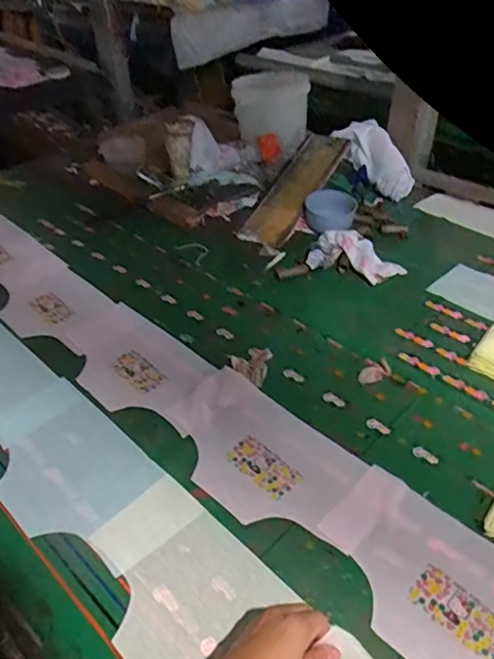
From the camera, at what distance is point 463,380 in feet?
2.635

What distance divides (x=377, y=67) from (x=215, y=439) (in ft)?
6.111

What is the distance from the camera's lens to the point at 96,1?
2.125m

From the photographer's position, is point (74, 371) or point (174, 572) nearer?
point (174, 572)

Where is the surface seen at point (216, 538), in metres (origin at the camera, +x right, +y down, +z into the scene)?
(-0.037, 0.251, 0.637)

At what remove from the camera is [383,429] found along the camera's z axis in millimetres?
738

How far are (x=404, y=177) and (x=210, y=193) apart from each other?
44.9 centimetres

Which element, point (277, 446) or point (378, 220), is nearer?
point (277, 446)

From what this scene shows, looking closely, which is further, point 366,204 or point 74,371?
point 366,204

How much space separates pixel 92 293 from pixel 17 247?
0.207 meters

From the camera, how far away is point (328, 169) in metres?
1.234

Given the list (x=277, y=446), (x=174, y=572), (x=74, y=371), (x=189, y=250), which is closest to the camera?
(x=174, y=572)

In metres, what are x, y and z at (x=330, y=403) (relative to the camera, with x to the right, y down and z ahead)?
(0.122, 0.108, 0.775)

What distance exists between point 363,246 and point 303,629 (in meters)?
0.727

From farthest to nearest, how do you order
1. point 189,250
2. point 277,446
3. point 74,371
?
point 189,250 → point 74,371 → point 277,446

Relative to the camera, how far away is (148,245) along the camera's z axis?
1.143 m

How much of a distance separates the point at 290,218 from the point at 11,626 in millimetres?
872

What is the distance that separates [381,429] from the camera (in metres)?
0.737

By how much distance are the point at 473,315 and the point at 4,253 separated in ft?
3.056

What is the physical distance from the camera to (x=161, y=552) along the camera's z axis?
61.7cm

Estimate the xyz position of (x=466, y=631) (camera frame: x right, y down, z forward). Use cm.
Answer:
(22.2, 30.6, 53.6)

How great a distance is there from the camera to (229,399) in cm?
77.6

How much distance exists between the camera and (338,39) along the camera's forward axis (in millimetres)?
2204
